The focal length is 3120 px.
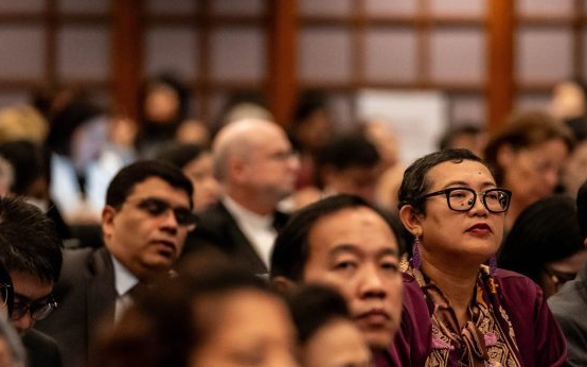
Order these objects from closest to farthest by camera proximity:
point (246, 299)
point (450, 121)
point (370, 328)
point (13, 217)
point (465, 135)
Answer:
point (246, 299) < point (370, 328) < point (13, 217) < point (465, 135) < point (450, 121)

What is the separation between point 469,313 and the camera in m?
9.61

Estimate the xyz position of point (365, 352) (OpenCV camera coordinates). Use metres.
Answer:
(0.14, 0.33, 6.12)

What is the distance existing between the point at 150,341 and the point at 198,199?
34.8 ft

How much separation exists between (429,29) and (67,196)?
7398 mm

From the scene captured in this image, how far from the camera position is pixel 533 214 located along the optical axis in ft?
36.1

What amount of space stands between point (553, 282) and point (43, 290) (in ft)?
7.88

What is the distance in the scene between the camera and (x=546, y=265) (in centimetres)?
1102

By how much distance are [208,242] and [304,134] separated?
24.7ft

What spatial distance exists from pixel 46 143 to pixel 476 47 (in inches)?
271

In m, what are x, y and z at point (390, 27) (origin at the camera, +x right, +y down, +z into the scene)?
(0.76, -1.22, 24.37)

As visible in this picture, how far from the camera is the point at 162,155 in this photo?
1515 centimetres

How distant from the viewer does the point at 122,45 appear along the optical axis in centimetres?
2425

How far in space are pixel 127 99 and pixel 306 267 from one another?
55.1 ft

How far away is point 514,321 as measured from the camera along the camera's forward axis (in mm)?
9720

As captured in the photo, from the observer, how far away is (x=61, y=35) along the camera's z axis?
2455cm

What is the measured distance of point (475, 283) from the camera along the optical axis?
383 inches

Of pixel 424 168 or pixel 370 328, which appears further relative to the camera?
pixel 424 168

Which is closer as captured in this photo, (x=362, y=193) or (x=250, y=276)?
(x=250, y=276)

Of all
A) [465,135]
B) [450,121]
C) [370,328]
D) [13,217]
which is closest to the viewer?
[370,328]

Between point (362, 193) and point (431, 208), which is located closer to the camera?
point (431, 208)

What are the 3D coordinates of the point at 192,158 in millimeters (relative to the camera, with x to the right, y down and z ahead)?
(-504, -124, 15543)

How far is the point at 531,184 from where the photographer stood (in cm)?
1356
